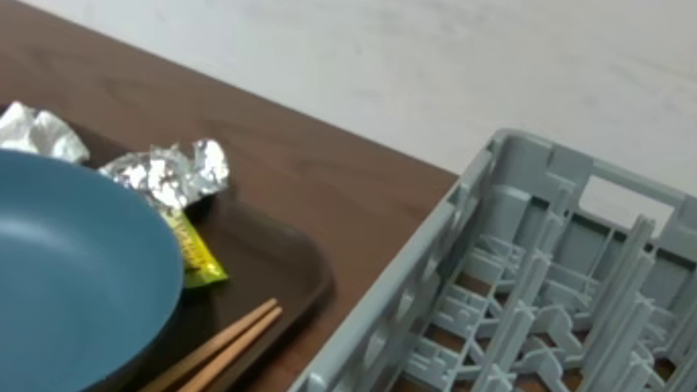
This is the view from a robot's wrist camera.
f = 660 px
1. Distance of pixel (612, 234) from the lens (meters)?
0.470 meters
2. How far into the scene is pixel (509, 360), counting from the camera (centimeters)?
35.4 centimeters
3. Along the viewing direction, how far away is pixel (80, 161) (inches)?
18.5 inches
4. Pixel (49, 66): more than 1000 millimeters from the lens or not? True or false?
false
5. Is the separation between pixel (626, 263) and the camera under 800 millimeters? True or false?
true
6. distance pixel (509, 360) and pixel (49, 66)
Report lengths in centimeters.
49.9 centimeters
